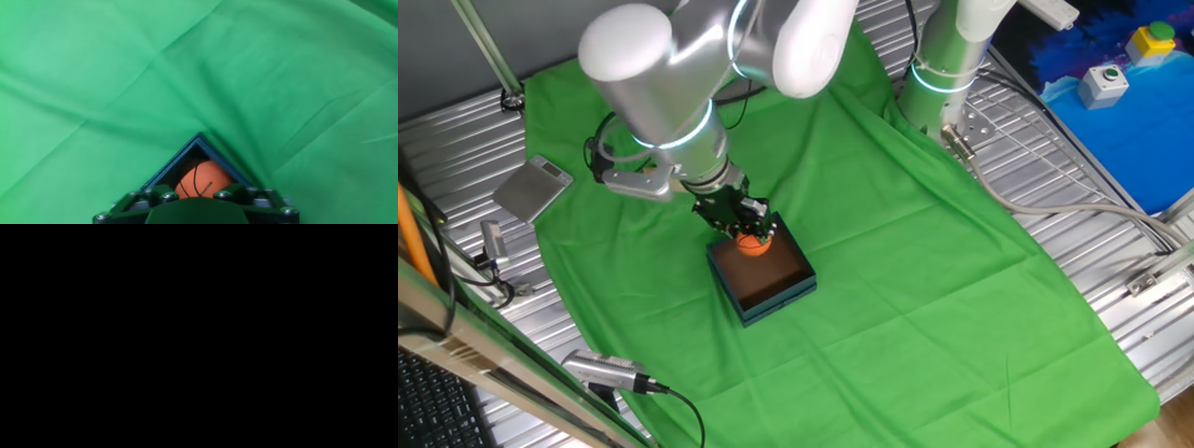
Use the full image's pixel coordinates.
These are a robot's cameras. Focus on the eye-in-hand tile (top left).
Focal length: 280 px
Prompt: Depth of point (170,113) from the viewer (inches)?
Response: 12.4 inches

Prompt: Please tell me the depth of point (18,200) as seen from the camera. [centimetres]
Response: 32.5 centimetres

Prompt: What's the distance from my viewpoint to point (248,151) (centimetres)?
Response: 30.8 centimetres

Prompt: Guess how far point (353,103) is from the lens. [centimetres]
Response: 30.2 centimetres

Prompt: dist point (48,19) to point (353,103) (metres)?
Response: 0.356 metres

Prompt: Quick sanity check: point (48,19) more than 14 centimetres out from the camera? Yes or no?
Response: yes

